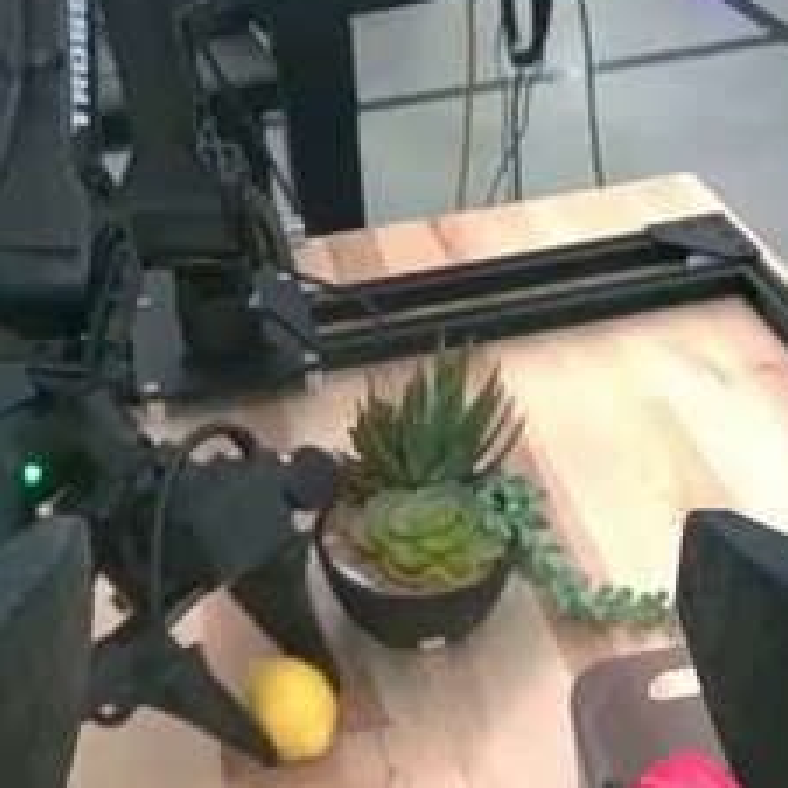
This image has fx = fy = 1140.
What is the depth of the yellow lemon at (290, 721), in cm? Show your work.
Real size ≈ 4.6 cm
Edges: (290, 660), (290, 761)
Size in pixels = 761 − 660 = 101 px
Depth = focal length × real size ÷ size in pixels = 1140 × 4.6 ÷ 101 = 51.9 cm
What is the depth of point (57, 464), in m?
0.471
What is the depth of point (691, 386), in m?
0.724
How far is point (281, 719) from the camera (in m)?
0.524
